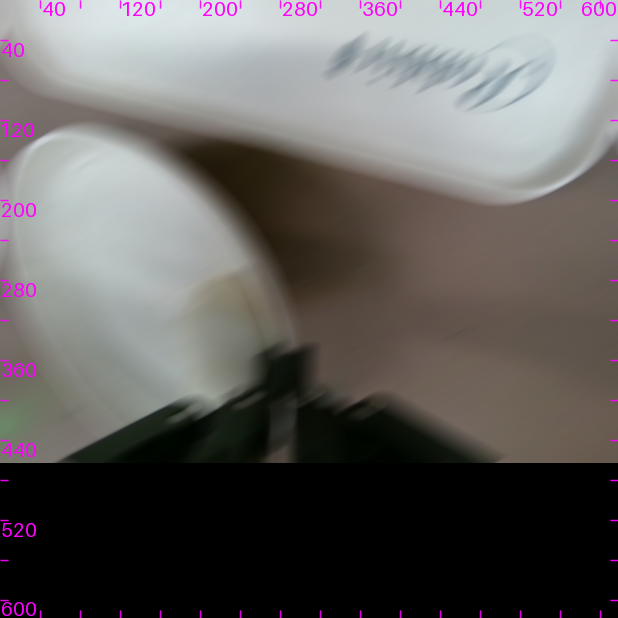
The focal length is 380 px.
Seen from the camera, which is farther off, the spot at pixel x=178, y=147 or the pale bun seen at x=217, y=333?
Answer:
the spot at pixel x=178, y=147
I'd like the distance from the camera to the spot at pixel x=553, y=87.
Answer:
0.153 m
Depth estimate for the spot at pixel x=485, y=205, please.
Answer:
0.181 m
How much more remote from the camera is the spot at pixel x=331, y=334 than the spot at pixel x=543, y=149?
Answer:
0.073 m
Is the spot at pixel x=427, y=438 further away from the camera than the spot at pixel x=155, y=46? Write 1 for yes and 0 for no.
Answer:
0
